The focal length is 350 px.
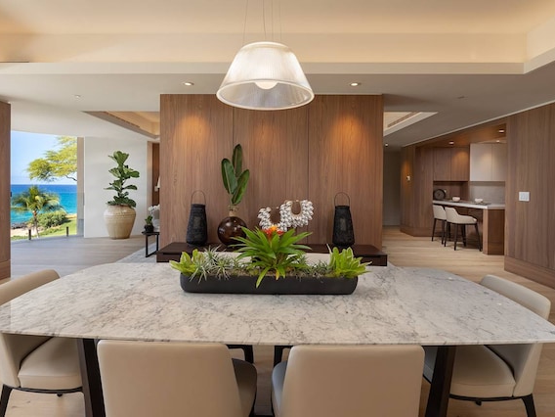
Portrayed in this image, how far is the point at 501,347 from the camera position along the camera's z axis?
1763 mm

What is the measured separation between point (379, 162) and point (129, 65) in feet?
10.1

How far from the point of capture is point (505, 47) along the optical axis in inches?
150

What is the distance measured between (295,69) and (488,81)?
10.6 feet

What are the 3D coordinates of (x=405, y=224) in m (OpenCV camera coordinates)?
(3.57, 0.45, 9.97)

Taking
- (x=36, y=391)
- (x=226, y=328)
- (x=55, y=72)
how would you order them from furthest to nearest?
(x=55, y=72)
(x=36, y=391)
(x=226, y=328)

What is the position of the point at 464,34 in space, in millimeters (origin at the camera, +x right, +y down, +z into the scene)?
(1975, -1835, 3809)

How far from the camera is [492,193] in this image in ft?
31.9

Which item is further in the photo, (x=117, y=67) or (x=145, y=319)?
(x=117, y=67)

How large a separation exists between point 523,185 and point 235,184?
4.36 m

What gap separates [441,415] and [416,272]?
0.94 m

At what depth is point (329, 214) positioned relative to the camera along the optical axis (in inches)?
177

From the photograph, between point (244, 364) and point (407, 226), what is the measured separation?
8987mm

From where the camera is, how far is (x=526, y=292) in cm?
178

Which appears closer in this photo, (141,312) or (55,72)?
(141,312)

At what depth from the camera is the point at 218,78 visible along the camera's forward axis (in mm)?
3776

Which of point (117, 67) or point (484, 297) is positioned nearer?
point (484, 297)

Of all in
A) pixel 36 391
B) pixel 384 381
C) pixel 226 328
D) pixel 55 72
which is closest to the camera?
pixel 384 381

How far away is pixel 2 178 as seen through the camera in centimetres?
470

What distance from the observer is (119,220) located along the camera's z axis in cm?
826

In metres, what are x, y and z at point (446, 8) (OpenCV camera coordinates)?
(1.56, -1.85, 3.33)

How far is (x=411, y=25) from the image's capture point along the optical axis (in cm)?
370

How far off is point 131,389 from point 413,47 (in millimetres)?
4030
